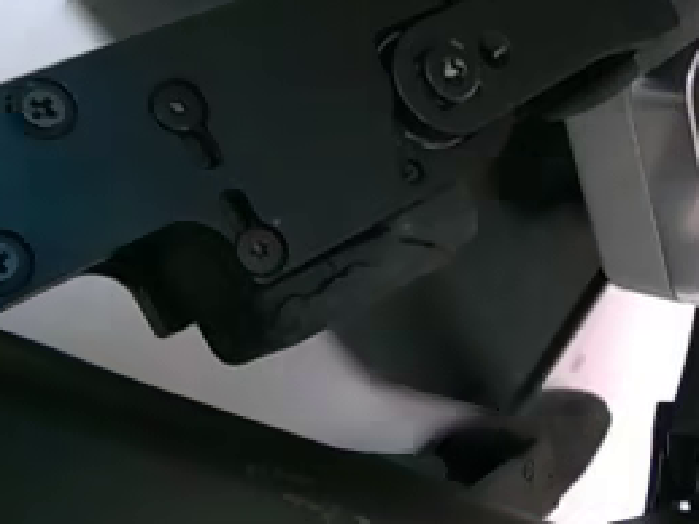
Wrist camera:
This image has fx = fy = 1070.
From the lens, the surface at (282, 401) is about 0.188 metres away.
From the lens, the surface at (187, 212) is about 0.080 metres away.
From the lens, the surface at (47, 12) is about 0.158 metres away.
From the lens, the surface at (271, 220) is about 0.083 metres away.
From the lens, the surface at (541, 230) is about 0.169 metres away.
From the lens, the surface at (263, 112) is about 0.083 metres away.
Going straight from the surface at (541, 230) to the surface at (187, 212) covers 0.099 metres.
